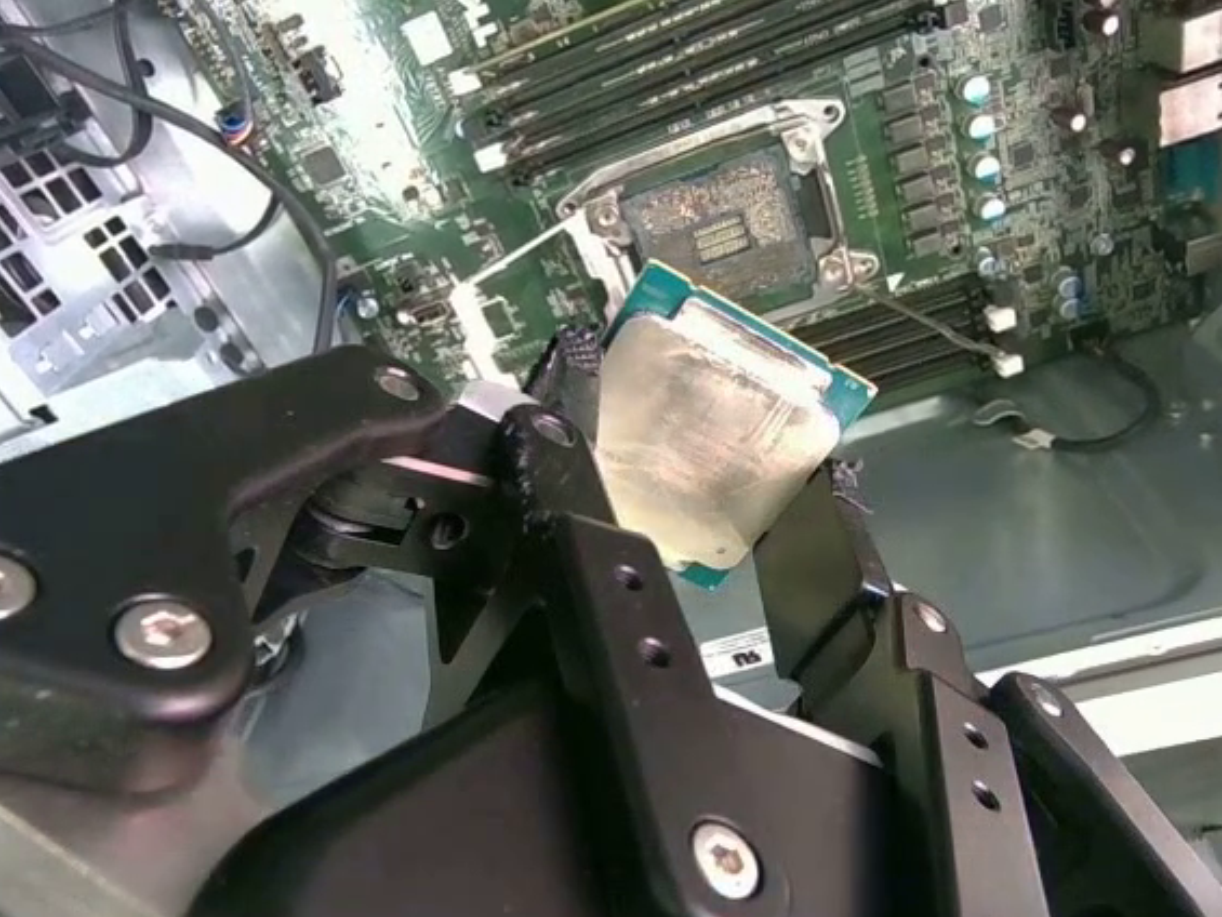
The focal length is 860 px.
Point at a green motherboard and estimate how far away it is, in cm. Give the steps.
Pixel: (827, 145)
Edge pixels: (290, 183), (1216, 183)
Apparent size = 1216 - 290 = 926 px
Physical size ~ 31.6 cm
Distance = focal length * physical size / apparent size = 860 * 31.6 / 926 = 29.3 cm
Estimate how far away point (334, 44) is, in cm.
27.5
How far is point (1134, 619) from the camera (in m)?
0.228
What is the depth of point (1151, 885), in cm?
8.8
